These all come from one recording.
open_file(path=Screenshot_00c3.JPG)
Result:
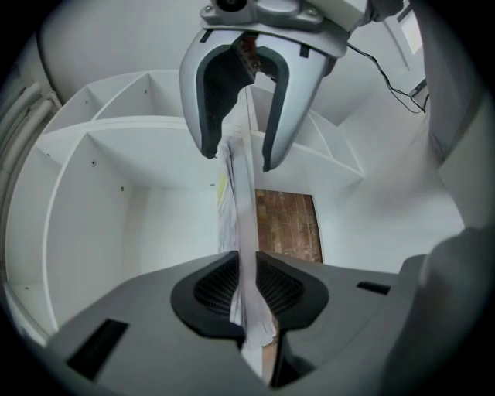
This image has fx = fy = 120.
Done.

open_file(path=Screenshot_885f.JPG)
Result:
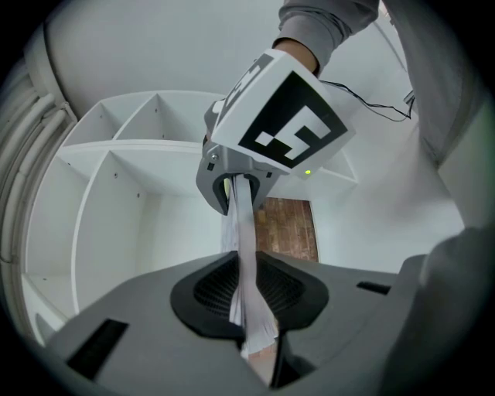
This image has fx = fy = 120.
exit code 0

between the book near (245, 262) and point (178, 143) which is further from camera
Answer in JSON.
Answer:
{"answer": "point (178, 143)"}
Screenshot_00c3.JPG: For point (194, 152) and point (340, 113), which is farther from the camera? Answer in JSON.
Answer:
{"answer": "point (340, 113)"}
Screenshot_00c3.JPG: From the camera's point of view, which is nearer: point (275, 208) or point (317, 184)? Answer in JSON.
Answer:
{"answer": "point (317, 184)"}
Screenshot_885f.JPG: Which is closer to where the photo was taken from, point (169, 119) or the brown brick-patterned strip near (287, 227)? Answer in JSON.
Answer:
{"answer": "point (169, 119)"}
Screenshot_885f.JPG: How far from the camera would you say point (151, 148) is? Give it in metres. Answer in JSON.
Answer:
{"answer_m": 0.193}
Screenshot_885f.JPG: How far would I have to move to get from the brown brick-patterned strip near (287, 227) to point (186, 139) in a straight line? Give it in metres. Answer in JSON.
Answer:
{"answer_m": 0.660}
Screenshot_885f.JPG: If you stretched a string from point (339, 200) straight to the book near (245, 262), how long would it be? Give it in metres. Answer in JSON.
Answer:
{"answer_m": 0.559}
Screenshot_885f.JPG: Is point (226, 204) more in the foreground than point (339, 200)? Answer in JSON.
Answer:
{"answer": true}
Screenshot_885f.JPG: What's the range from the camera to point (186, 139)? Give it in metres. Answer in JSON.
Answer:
{"answer_m": 0.491}
